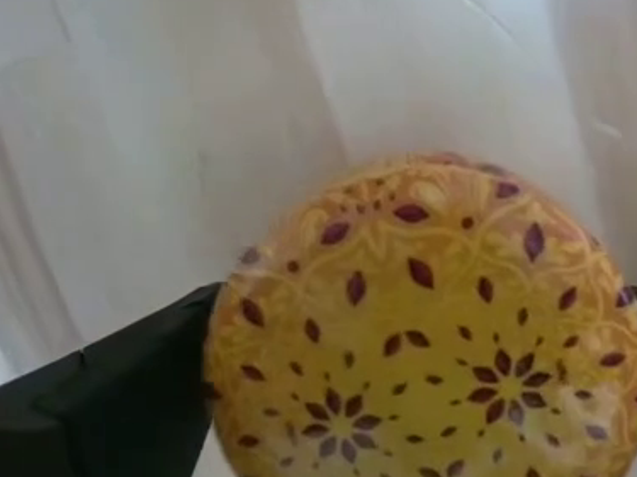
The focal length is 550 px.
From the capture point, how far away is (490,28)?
98 mm

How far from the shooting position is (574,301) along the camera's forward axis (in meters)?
0.071

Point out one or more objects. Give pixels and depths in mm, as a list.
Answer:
- orange patterned candle stick holder [427, 350]: 74 mm

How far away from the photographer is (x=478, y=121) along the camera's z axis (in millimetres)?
102

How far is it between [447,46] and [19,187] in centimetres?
9.3

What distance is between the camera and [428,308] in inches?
2.88

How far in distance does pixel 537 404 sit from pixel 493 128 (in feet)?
0.173

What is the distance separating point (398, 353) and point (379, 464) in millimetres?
16

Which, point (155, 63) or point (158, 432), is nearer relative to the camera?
point (158, 432)

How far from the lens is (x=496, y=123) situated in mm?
102

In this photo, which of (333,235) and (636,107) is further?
(636,107)

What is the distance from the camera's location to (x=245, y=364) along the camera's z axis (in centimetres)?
8.0

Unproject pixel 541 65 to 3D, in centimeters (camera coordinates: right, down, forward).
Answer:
(4.2, -3.2, 9.8)

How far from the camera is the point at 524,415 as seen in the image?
74 mm

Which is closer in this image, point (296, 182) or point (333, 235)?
point (333, 235)

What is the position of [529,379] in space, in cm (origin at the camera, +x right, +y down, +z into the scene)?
(2.9, 1.9, 7.3)

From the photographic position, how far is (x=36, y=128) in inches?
4.66

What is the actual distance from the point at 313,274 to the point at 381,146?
41mm
